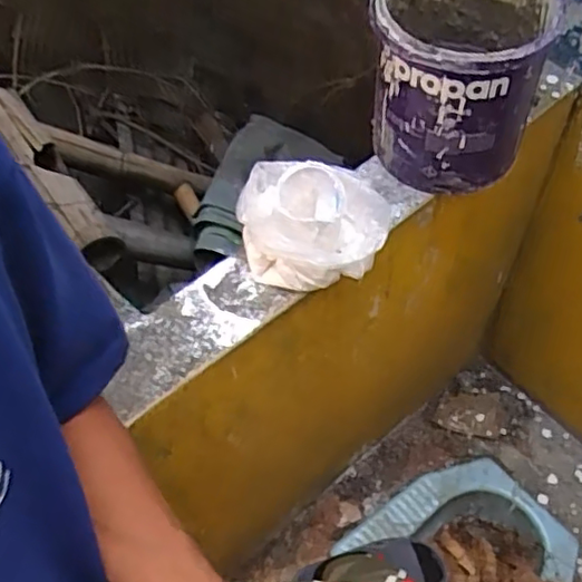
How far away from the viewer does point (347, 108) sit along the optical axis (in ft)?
4.50

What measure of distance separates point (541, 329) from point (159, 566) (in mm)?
983

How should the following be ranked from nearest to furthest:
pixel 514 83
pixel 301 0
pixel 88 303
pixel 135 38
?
pixel 88 303
pixel 514 83
pixel 301 0
pixel 135 38

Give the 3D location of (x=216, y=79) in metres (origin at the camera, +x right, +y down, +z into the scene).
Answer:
(-0.159, -0.464, 1.593)

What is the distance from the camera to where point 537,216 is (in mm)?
1072

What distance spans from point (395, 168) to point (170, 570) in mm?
542

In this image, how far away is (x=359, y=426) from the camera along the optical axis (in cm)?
116.5

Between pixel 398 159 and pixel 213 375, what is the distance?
12.83 inches

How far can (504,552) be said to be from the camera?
130.0cm

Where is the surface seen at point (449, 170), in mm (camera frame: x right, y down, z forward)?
(179, -133, 768)

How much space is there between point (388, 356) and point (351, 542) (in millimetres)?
422

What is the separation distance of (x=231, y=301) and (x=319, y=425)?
1.130 ft

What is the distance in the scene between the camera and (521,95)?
2.291 feet

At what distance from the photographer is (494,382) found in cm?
143.6

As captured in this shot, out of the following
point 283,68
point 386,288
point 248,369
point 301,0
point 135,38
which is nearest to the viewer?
point 248,369

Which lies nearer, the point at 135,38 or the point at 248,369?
the point at 248,369

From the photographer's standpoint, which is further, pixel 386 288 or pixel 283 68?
pixel 283 68

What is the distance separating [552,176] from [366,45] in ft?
1.33

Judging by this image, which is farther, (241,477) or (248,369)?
(241,477)

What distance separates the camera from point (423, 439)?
137.6 centimetres

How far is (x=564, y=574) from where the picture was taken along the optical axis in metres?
1.19

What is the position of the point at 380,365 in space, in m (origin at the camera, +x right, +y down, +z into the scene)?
(0.140, 0.116, 1.046)

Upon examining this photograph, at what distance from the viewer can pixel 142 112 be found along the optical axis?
1.49 metres
